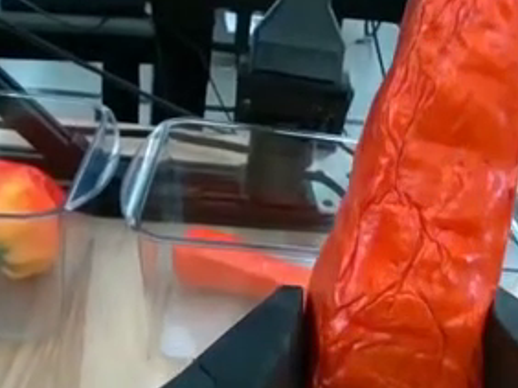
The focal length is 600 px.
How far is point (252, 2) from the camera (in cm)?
79.0
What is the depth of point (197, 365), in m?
0.07
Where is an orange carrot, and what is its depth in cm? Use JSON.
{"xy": [412, 256], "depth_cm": 9.2}
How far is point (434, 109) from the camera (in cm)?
9.5
